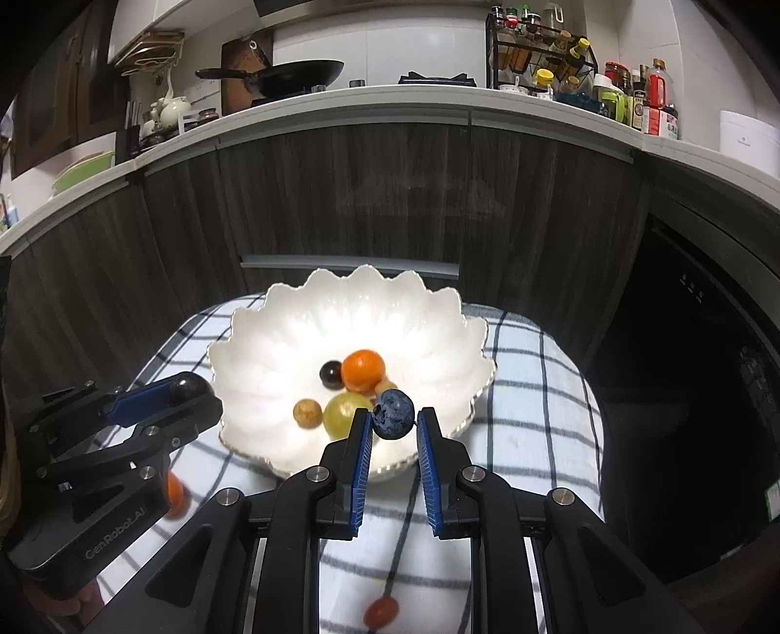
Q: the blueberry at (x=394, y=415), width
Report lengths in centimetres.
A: Roughly 1.7 centimetres.
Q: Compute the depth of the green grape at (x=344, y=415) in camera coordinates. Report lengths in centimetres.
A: Roughly 23.5 centimetres.
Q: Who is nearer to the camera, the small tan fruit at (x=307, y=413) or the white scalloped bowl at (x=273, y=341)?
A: The small tan fruit.
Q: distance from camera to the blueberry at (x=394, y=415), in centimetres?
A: Roughly 11.5 centimetres.
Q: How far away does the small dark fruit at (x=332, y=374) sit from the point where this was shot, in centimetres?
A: Roughly 29.8 centimetres.
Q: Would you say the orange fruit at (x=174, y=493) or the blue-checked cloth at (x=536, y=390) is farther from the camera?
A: The blue-checked cloth.
